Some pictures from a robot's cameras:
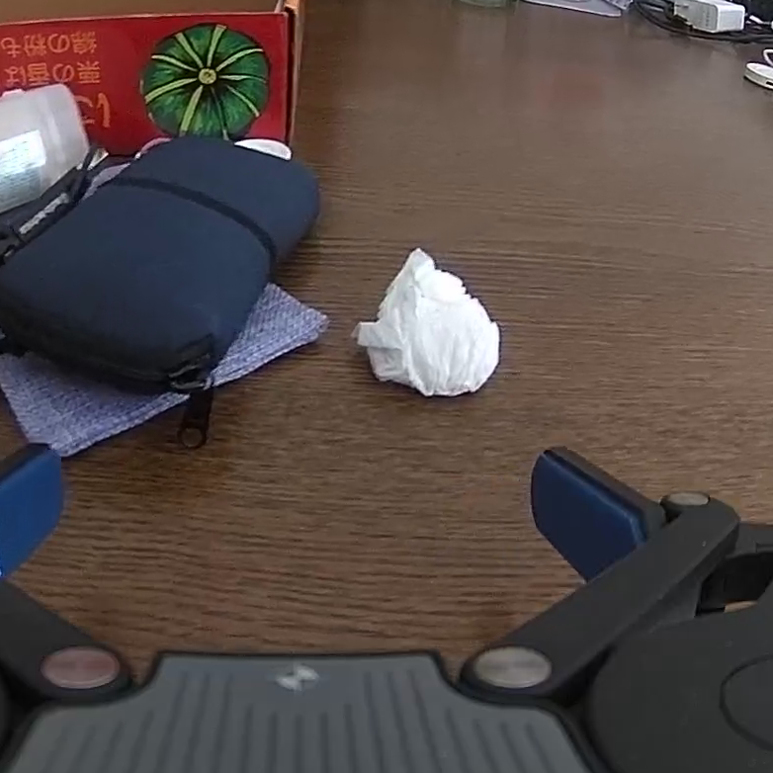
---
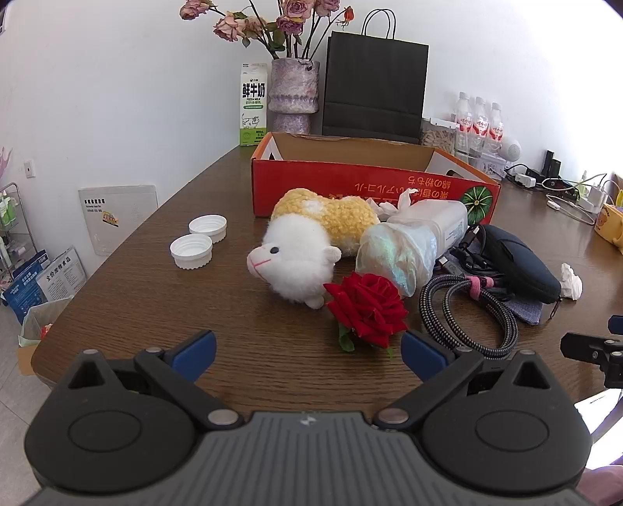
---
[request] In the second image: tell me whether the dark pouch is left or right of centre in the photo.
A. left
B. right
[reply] B
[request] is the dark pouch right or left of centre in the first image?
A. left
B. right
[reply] A
